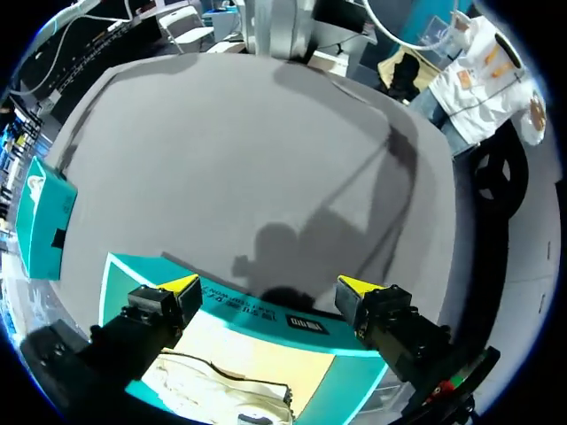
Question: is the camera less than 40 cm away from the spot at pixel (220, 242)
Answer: yes

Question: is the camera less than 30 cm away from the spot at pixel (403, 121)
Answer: no

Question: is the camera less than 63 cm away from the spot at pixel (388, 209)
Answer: yes

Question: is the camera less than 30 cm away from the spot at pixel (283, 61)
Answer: no

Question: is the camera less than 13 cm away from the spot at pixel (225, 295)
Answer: no

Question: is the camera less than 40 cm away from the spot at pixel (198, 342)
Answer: yes

